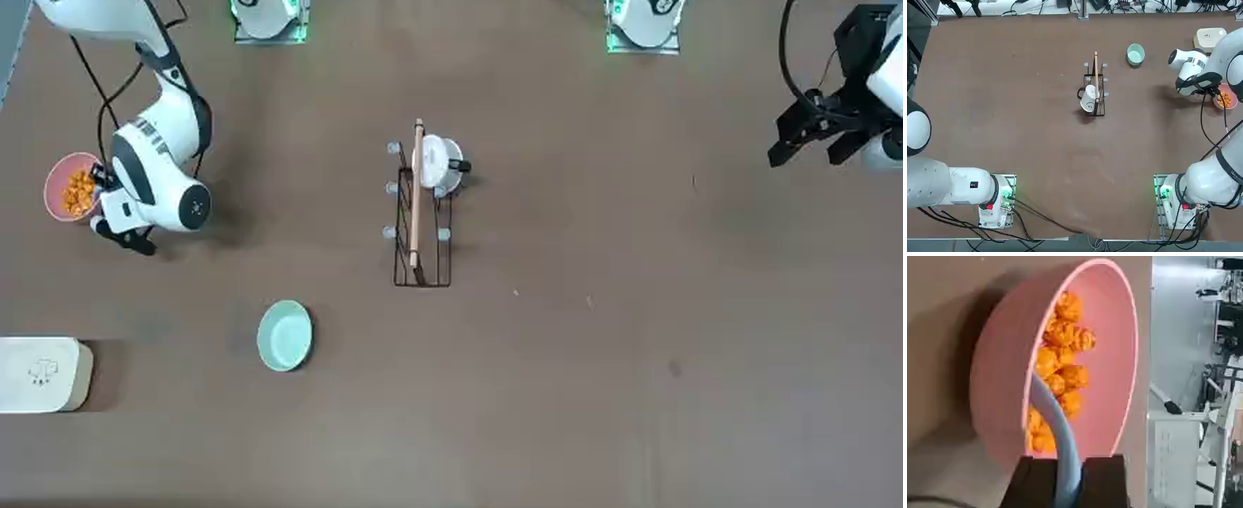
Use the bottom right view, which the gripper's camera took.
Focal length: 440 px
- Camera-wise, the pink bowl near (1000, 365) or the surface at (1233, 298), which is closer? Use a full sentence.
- Of the pink bowl near (1000, 365) and the surface at (1233, 298), the lower depth value goes to the pink bowl near (1000, 365).
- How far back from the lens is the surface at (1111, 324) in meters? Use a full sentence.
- The surface at (1111, 324) has a depth from the camera of 0.29 m.
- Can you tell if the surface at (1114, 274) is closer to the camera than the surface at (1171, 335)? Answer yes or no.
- Yes.
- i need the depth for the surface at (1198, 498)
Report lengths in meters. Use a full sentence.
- The surface at (1198, 498) is at a depth of 3.07 m.
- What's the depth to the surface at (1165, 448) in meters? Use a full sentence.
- The surface at (1165, 448) sits 2.58 m from the camera.
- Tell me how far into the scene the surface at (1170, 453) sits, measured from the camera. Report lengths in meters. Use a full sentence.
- The surface at (1170, 453) is at a depth of 2.60 m.
